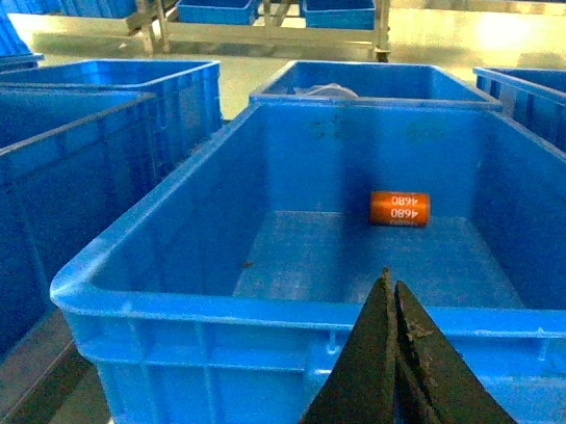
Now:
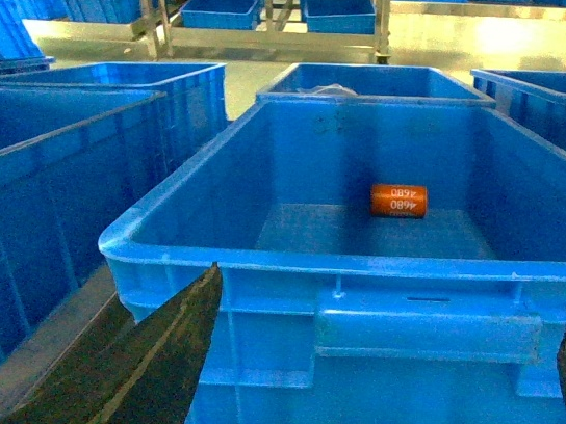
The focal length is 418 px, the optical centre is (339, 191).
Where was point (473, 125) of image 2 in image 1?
[479, 130]
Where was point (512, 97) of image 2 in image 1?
[517, 98]
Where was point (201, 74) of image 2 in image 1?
[194, 72]
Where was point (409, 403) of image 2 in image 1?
out of view
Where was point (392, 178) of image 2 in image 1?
[393, 184]
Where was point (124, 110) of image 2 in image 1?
[107, 114]
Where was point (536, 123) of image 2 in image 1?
[543, 126]
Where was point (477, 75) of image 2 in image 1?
[480, 74]
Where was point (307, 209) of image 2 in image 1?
[303, 217]
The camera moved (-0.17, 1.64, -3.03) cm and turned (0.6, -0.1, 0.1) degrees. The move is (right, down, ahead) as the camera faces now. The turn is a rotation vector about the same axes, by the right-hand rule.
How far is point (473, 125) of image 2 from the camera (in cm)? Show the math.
Match in image 1: (479, 130)
Lens distortion: small
With the camera's turn undone = (479, 130) rotated by (-0.6, 0.1, -0.1) degrees = (480, 134)
Parallax in y = 134 - 125 = 9 px, too small to triangulate
Depth by eye ≈ 58.3 cm
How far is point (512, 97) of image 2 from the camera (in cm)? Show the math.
Match in image 1: (517, 98)
Lens distortion: small
With the camera's turn undone = (517, 98) rotated by (-0.6, 0.1, -0.1) degrees = (517, 102)
Parallax in x = 517 - 512 = 5 px, too small to triangulate
Depth by eye ≈ 80.4 cm
